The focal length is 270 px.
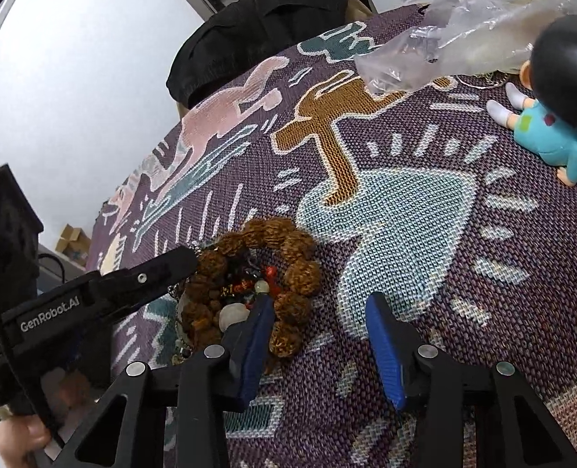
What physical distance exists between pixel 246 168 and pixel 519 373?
260mm

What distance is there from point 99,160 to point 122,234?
1732 mm

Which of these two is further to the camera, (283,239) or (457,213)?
(283,239)

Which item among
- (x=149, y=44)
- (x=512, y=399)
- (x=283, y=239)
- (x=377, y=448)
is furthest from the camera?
(x=149, y=44)

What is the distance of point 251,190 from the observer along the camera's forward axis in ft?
0.765

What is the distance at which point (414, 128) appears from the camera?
0.166 metres

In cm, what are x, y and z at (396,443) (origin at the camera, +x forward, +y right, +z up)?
(7.7, 4.0, -8.4)

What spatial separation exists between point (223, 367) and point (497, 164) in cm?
16.4

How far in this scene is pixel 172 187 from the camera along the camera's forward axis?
0.359 m

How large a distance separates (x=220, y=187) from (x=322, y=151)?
0.388 ft

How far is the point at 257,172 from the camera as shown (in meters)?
0.245

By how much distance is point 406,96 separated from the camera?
187 mm

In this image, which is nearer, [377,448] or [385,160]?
[377,448]

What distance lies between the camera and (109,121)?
142.7 cm

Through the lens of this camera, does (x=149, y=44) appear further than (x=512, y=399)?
Yes

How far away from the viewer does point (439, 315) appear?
0.334 feet

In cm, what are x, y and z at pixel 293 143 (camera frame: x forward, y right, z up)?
(23.6, 0.4, 8.2)

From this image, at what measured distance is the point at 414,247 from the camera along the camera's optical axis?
0.125 m

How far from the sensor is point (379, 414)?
91 millimetres

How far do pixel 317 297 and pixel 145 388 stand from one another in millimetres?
102

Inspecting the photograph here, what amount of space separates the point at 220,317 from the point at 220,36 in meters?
0.608

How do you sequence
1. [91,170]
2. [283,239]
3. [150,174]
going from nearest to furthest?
[283,239]
[150,174]
[91,170]

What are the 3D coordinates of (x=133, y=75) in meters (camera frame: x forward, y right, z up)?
(1.255, -0.980, 0.957)
